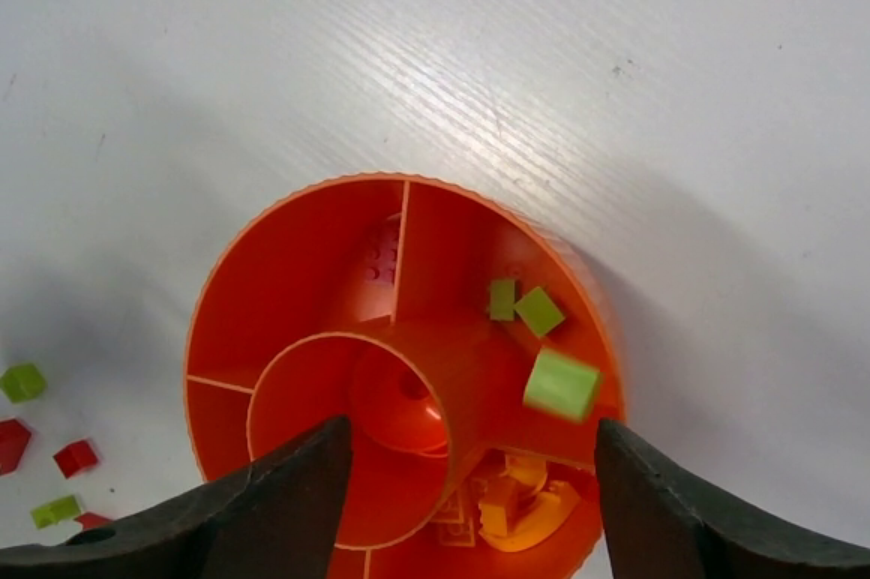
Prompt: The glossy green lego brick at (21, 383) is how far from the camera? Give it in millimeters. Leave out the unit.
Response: 333

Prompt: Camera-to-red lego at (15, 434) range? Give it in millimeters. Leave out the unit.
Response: 346

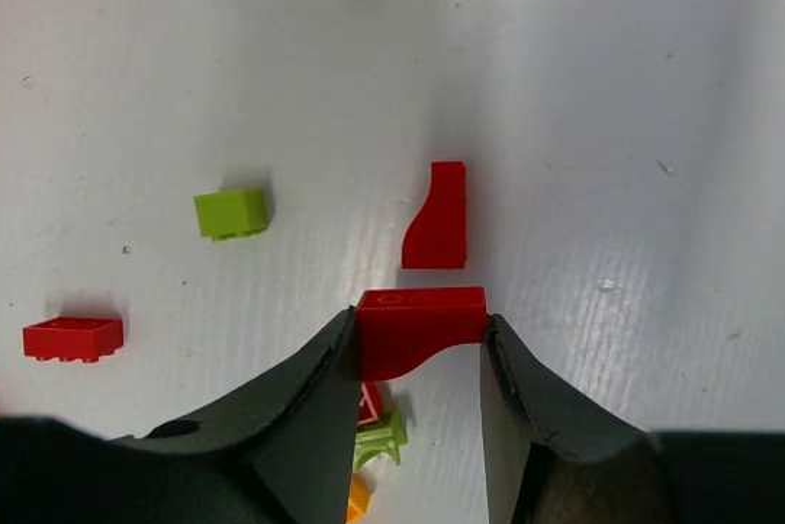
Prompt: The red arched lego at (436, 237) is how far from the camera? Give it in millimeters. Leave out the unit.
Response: 170

